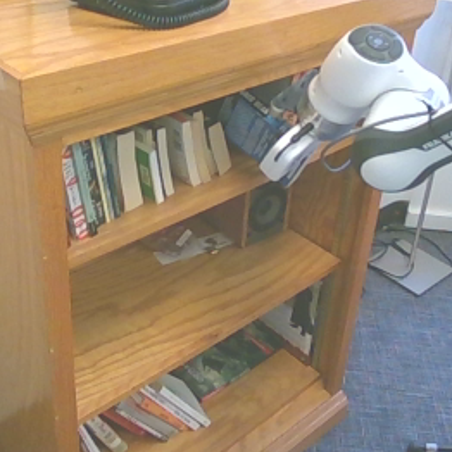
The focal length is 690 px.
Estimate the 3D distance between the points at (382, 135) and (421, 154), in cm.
5.3
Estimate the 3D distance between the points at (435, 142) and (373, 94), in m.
0.126
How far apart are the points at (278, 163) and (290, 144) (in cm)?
4.2
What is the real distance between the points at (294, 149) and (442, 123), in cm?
24.0
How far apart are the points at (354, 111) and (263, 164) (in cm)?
16.1
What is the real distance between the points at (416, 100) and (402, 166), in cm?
9.7
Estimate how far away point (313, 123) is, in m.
0.979
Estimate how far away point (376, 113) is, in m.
0.890
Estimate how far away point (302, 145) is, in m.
0.986
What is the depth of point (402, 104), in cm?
87.7
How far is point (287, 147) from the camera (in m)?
0.965
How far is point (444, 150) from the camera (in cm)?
80.7
